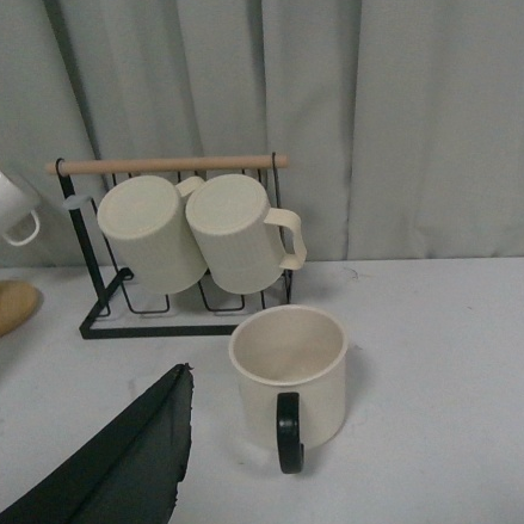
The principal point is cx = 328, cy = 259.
> Tell me the x, y, z offset in inches from the gripper's fingertips to the small white mug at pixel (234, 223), along camera axes x right, y down, z forward.
(-3.5, -2.1, 12.2)
> Position of the cup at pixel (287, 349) w.r.t. the fingertips, camera axes x right, y down, z forward, in inches.
(-1.8, 2.3, 13.1)
